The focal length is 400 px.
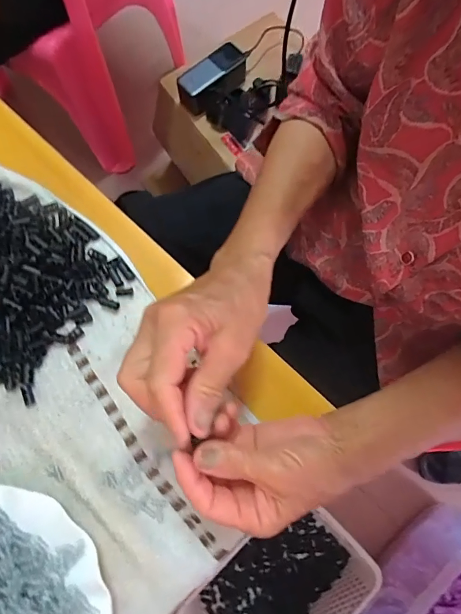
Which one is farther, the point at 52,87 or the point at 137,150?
the point at 137,150

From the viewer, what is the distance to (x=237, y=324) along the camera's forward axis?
0.26 meters

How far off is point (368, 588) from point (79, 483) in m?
0.56

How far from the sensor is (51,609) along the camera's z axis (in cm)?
29.3

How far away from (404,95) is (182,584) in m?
0.41

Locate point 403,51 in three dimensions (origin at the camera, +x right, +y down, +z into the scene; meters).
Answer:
(0.108, -0.160, 0.260)

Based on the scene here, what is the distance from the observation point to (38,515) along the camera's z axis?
0.31 metres

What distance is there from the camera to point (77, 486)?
1.058 feet

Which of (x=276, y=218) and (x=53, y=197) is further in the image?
(x=53, y=197)

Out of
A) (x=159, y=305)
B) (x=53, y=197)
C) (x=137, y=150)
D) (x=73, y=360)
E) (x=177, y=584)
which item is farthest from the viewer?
(x=137, y=150)

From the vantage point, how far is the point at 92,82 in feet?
2.68

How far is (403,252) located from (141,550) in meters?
0.33

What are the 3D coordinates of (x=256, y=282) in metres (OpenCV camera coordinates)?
(0.017, -0.017, 0.276)

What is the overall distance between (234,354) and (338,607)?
25.62 inches

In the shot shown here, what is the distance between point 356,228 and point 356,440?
0.21m

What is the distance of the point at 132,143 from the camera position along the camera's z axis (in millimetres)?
970

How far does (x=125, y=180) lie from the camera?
0.97m

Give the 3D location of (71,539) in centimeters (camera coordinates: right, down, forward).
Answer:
(-12.9, 18.9, 30.6)

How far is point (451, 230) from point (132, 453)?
32.4cm

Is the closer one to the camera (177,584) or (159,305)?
(159,305)

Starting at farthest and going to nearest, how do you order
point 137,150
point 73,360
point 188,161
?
point 137,150 → point 188,161 → point 73,360

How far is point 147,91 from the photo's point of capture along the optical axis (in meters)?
1.11

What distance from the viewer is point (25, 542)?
12.28 inches
